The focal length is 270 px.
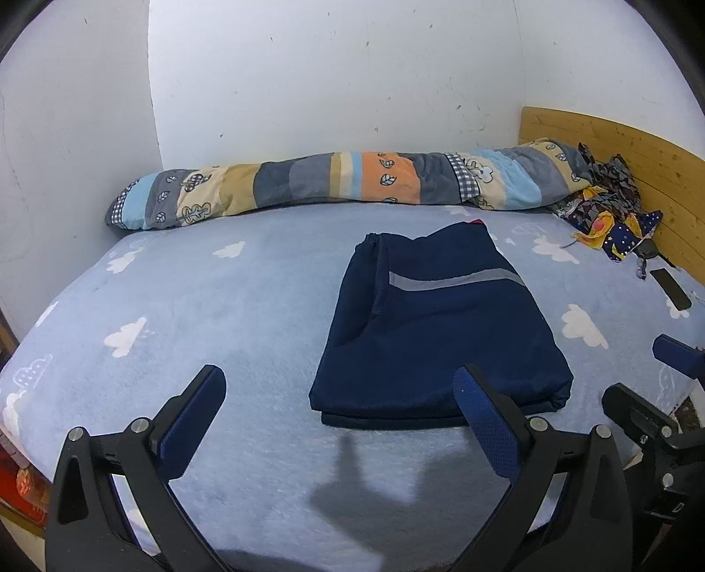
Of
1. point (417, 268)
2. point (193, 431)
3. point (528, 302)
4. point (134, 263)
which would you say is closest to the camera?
point (193, 431)

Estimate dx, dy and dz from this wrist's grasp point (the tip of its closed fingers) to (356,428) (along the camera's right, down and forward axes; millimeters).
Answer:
(16, 89, 87)

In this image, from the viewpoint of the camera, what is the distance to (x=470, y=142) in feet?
3.673

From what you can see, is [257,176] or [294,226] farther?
[257,176]

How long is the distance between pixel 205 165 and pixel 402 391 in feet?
4.405

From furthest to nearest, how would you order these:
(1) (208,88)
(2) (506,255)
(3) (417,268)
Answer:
(1) (208,88), (2) (506,255), (3) (417,268)

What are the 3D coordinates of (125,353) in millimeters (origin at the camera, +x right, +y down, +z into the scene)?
(-319, 99, 305)

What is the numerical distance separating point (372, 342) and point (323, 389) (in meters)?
0.067

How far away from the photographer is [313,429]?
22.2 cm

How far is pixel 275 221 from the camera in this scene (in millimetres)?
684

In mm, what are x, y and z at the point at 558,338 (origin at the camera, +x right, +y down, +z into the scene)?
(298, 68, 272)

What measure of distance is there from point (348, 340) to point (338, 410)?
0.073 metres

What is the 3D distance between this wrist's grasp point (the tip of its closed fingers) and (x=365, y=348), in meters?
0.119

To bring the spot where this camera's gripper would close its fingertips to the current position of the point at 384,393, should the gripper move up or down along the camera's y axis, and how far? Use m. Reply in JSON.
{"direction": "down", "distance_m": 0.051}

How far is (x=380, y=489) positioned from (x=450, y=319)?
0.183 metres

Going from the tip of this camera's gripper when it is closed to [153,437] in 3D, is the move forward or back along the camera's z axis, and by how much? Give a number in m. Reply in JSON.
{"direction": "back", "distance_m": 0.074}

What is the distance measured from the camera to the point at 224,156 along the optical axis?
1109mm

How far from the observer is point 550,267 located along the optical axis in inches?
16.11

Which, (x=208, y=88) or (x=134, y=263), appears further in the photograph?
(x=208, y=88)

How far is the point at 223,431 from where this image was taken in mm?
218

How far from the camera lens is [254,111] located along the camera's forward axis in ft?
3.288

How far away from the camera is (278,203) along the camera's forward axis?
0.772m

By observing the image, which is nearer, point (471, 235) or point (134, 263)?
point (471, 235)

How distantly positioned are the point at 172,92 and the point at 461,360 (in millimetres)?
1530

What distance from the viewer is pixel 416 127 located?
108.7cm

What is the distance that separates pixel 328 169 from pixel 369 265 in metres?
0.480

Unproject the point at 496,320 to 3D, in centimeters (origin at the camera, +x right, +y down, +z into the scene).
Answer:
(17.1, 3.6, 25.7)
